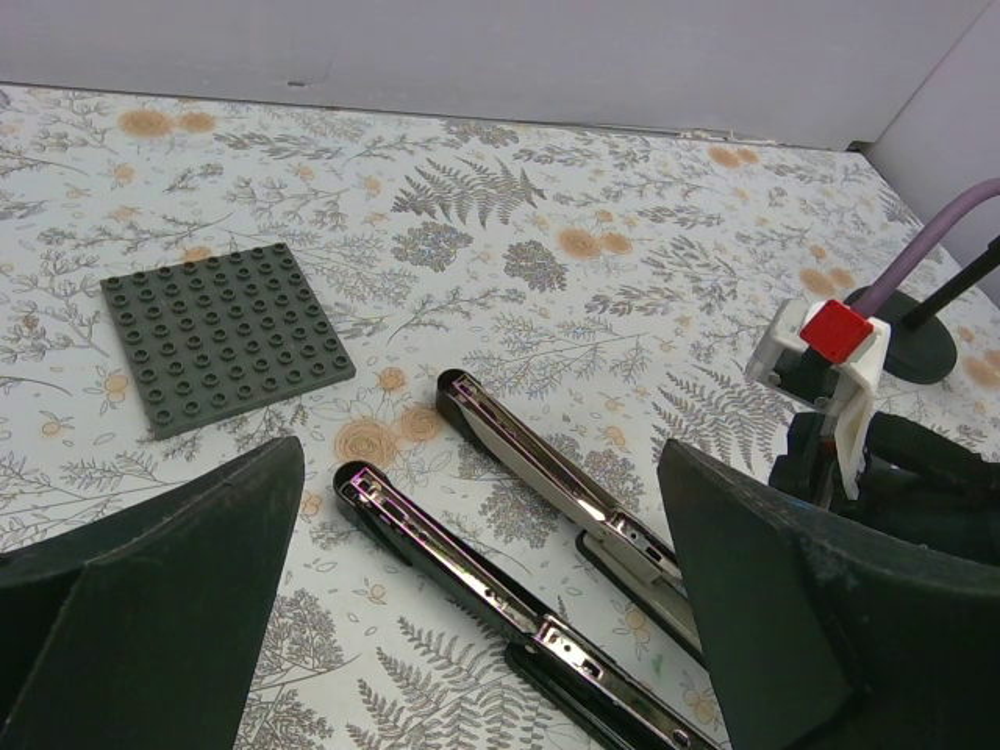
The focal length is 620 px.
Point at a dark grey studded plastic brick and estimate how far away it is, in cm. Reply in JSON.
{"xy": [227, 336], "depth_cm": 39.9}
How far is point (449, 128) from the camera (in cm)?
61.7
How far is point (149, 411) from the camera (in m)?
0.36
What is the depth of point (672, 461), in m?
0.14
